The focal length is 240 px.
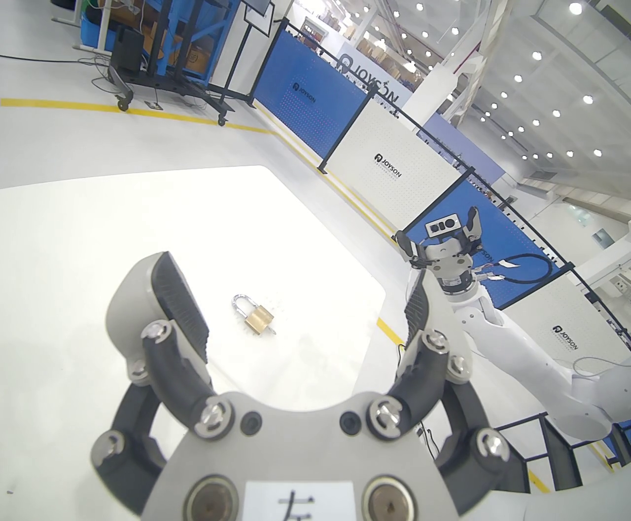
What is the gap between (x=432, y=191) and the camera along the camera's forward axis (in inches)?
106.64

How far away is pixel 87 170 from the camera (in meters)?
1.19

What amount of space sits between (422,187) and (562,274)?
1.75m

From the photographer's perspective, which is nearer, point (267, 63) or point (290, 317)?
point (290, 317)

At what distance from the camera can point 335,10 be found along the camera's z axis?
5126 millimetres

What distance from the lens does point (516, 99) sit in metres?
4.66

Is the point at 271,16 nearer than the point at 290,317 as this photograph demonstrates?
No

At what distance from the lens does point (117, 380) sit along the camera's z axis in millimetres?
255

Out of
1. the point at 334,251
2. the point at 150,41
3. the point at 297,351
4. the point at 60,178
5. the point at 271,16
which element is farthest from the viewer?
the point at 271,16

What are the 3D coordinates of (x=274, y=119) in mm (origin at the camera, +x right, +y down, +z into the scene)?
(-466, -1999, 3304)

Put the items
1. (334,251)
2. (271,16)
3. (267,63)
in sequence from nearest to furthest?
(334,251)
(271,16)
(267,63)

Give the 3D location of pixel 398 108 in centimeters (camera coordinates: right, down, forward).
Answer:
(100.1, -167.3, 253.1)

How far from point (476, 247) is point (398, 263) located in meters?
2.56

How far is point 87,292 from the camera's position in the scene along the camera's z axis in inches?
11.31

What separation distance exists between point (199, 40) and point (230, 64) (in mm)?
428

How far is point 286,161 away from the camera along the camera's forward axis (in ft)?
9.10

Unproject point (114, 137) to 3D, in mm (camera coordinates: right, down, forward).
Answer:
(-1247, -793, 1443)

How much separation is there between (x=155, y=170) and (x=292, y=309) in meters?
1.53

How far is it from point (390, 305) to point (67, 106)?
2.77 metres

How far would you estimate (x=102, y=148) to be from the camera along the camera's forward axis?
133.1 cm

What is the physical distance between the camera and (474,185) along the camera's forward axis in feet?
8.14

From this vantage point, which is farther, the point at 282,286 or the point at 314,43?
the point at 314,43

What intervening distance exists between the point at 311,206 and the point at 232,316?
213.4 centimetres
